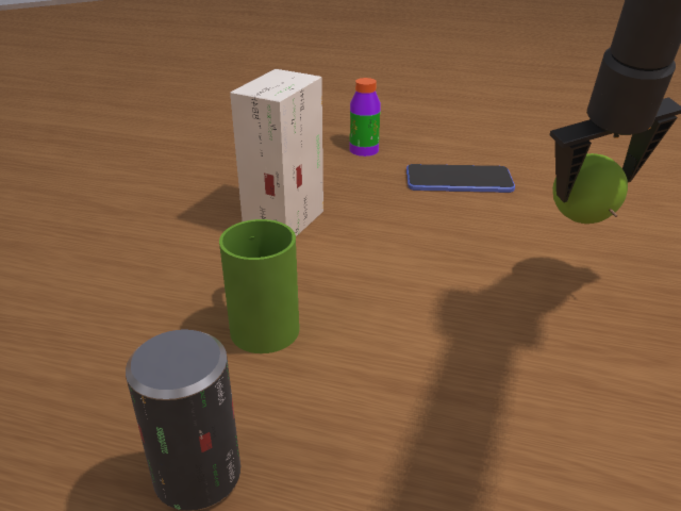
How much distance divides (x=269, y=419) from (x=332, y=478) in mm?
79

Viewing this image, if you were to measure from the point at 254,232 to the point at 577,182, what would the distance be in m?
0.31

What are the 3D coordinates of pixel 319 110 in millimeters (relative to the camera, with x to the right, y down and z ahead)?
(-24, -171, 750)

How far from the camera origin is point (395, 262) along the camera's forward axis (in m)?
0.73

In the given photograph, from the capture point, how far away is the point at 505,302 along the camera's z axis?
671mm

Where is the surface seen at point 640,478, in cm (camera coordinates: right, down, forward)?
(23.0, 17.1, 48.9)

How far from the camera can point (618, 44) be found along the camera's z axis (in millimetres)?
511

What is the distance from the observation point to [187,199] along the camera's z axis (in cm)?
85.8

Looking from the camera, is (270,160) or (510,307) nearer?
(510,307)

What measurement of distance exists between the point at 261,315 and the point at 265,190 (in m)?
0.20

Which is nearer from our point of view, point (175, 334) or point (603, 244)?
point (175, 334)

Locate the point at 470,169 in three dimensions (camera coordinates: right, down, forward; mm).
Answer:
(188, -124, 918)

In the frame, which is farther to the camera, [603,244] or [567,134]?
[603,244]

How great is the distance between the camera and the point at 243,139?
28.06 inches

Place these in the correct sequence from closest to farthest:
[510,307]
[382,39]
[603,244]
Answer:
[510,307], [603,244], [382,39]

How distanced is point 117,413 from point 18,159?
1.923ft

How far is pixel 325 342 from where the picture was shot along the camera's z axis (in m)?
0.62

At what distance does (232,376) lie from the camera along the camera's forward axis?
57.9 centimetres

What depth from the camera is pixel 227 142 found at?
1.02m

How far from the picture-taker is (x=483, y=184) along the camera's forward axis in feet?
2.88

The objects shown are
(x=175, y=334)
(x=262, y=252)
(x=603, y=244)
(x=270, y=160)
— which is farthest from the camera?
(x=603, y=244)

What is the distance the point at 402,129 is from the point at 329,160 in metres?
0.17

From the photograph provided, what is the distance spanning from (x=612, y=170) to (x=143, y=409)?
0.47 meters
